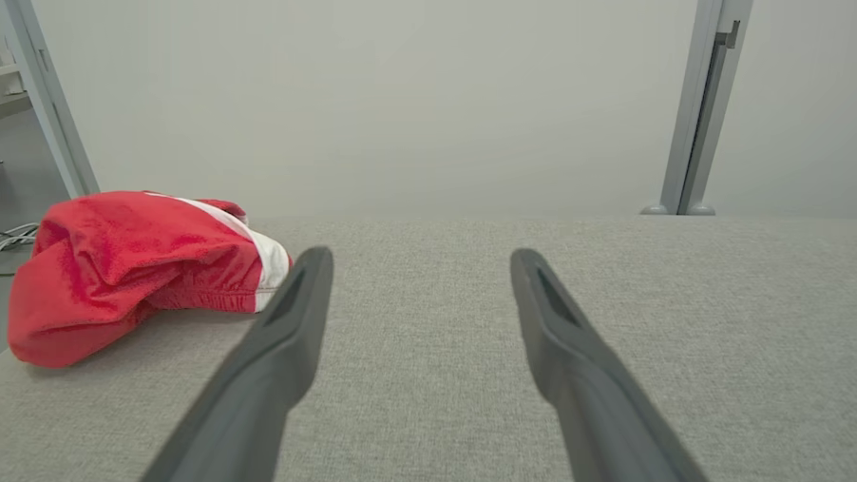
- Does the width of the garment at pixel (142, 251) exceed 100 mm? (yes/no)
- no
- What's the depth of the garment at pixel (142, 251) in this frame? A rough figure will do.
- about 27 cm
